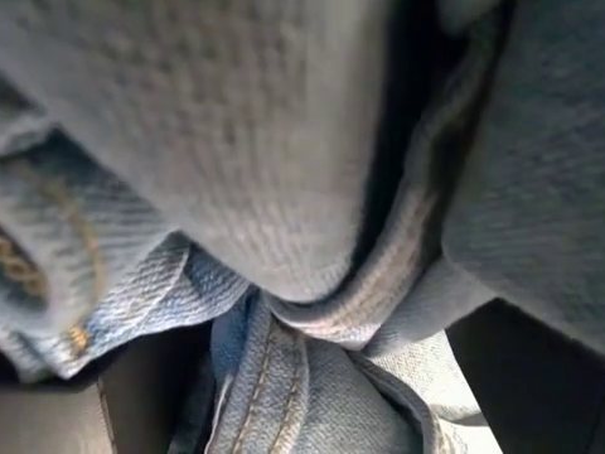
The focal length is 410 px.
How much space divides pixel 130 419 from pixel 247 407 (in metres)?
0.023

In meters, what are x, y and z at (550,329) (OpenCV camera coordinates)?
(0.042, 0.018, 0.072)

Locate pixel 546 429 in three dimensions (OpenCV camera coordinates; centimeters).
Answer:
(4.2, 3.5, 7.2)

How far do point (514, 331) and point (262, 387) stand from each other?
0.050 metres

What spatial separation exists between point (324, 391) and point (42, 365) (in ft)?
0.179

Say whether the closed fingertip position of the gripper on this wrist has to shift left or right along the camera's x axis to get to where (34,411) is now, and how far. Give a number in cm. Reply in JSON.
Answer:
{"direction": "left", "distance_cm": 3.6}

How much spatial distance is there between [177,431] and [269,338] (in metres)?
0.030

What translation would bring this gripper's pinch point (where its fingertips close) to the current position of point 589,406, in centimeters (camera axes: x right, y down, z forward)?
(3.9, 0.8, -4.6)

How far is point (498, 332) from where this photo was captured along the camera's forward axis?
84 millimetres

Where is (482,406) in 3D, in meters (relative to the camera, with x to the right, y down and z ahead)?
(0.039, 0.039, 0.091)

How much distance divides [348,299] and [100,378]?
4.0 cm

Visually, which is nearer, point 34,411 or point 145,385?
point 34,411

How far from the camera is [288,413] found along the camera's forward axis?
0.083 m

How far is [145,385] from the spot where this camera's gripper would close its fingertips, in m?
0.049

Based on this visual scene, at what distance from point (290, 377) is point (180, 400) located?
0.086ft

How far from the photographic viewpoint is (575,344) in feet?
0.219

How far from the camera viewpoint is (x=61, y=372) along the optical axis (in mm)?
57

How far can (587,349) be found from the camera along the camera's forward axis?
65mm

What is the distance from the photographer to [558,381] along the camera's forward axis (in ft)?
0.228

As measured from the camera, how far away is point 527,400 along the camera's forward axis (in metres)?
0.077

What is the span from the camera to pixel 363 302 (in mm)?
66

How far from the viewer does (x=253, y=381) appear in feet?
0.268
